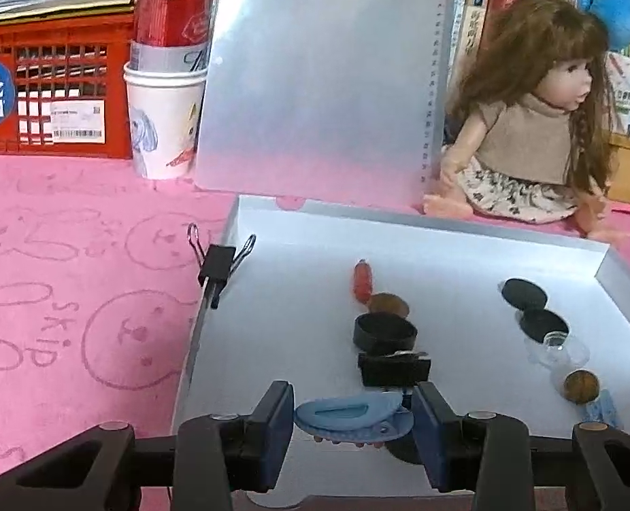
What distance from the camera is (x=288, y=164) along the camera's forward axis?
1.446ft

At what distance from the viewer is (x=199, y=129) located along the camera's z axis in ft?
1.370

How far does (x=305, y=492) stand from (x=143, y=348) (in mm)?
116

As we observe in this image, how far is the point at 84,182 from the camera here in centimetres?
41.7

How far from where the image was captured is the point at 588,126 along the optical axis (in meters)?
0.444

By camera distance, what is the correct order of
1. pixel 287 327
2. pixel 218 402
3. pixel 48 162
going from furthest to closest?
pixel 48 162, pixel 287 327, pixel 218 402

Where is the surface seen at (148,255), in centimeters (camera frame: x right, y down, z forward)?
(-11.3, -0.1, 33.2)

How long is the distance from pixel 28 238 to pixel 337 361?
0.241 meters

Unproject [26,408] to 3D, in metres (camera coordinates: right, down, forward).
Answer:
(-0.138, 0.070, 0.205)

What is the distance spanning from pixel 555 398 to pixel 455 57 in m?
0.354

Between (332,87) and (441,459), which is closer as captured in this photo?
(441,459)

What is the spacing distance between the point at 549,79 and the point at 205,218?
0.324m

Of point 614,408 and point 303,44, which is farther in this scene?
point 303,44

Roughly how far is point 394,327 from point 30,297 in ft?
0.709

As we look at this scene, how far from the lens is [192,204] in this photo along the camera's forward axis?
405 mm

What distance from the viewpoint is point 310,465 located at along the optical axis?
0.203 metres

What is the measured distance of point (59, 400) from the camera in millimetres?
214

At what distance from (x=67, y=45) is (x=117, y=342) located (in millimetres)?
323

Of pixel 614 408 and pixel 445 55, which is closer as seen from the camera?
pixel 614 408

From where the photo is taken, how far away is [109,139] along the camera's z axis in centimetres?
47.0

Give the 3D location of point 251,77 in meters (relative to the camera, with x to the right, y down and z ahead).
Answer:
(-0.057, -0.156, 0.424)

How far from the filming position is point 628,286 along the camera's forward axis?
33.9 centimetres

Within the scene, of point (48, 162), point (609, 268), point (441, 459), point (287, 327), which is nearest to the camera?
point (441, 459)
